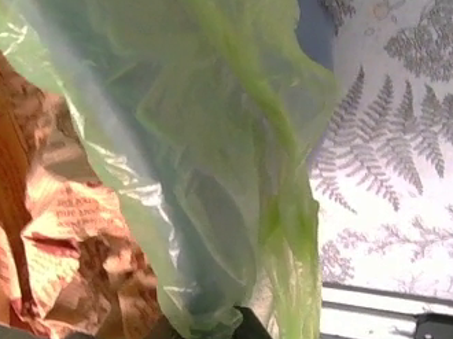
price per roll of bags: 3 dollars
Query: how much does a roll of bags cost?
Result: 3 dollars
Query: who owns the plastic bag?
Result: can't tell from the photo
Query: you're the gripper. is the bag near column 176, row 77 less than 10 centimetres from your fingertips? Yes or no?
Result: Yes.
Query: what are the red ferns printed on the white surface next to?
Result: the ferns are grey, not red; they're by a plastic bag
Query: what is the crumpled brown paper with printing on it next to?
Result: a see-through plastic bag
